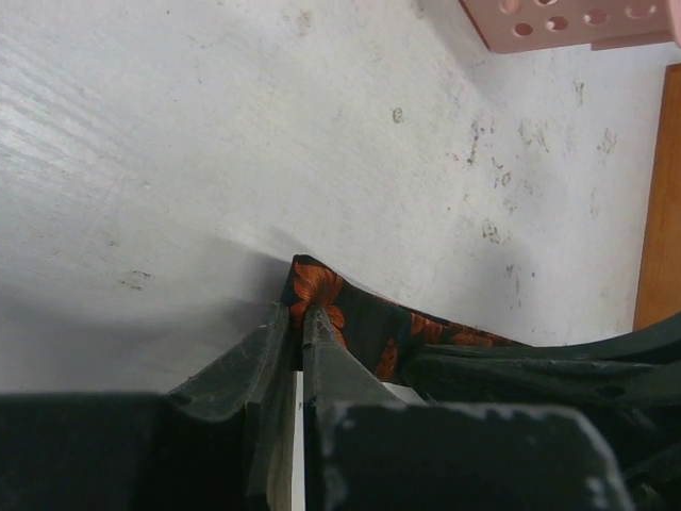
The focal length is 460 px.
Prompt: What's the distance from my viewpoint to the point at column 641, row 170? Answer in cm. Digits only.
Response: 43

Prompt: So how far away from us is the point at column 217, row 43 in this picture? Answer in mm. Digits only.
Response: 140

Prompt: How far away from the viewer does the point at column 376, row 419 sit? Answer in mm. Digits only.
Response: 32

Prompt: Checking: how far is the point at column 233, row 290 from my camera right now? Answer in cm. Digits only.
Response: 16

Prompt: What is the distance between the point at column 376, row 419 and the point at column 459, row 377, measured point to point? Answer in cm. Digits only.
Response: 18

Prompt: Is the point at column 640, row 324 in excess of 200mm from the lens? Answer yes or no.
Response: Yes.

